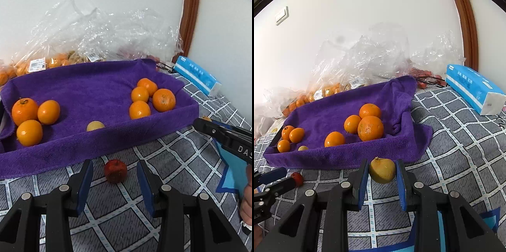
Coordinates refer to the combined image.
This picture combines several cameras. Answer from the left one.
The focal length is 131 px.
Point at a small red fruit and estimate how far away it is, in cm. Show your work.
Location: (115, 171)
Edge pixels: (104, 173), (127, 169)
Apparent size = √((127 − 104)² + (173 − 169)²) = 23 px
Physical size ≈ 2.3 cm
Distance from the camera = focal length × physical size ÷ apparent size = 131 × 2.3 ÷ 23 = 13.1 cm
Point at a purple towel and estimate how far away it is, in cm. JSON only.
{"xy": [95, 84], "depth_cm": 26.2}
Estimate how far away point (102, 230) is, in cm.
9.4
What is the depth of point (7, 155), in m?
0.095
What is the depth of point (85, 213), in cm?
10.5
